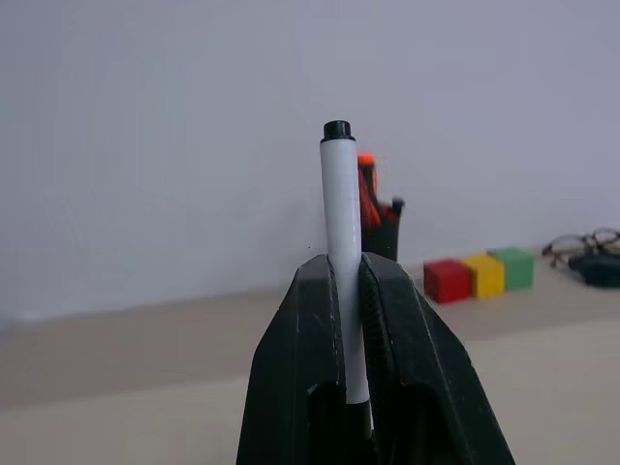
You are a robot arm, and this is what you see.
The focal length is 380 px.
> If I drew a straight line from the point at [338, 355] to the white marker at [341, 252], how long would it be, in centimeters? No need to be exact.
4 cm
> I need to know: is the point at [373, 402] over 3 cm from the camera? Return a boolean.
True
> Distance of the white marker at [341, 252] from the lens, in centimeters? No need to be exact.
10 cm
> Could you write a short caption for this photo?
A dark gripper holds a white marker in front of a table with red, yellow and green blocks in the background.
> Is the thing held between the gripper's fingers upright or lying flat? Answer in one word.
Upright
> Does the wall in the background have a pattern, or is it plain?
The wall is plain, with no visible pattern on it.
